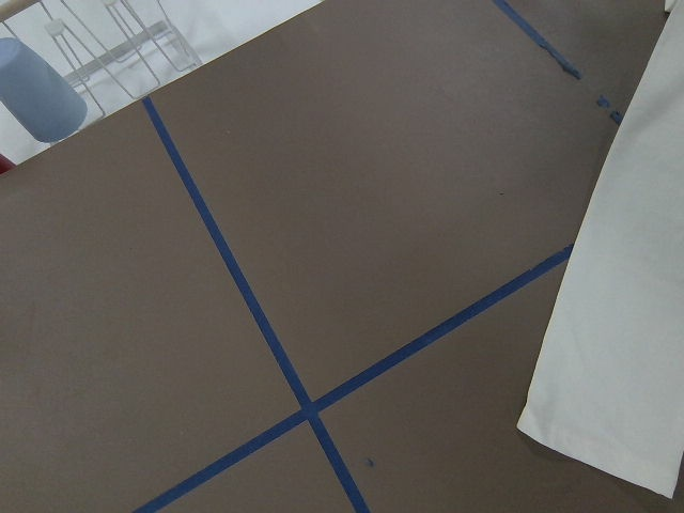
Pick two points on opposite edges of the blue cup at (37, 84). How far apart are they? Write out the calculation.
Actual size ≈ 7.3 cm
Edge pixels: (11, 112), (54, 68)
Size in pixels = √((54 − 11)² + (112 − 68)²) = 62 px
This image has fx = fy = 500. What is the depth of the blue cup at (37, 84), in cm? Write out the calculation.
Distance = focal length × actual size ÷ size in pixels = 500 × 7.3 ÷ 62 = 58.9 cm
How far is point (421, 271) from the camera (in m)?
0.460
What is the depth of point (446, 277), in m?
0.455
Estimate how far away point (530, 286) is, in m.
0.443
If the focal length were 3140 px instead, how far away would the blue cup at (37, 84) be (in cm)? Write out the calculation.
Distance = focal length × actual size ÷ size in pixels = 3140 × 7.3 ÷ 62 = 369.7 cm
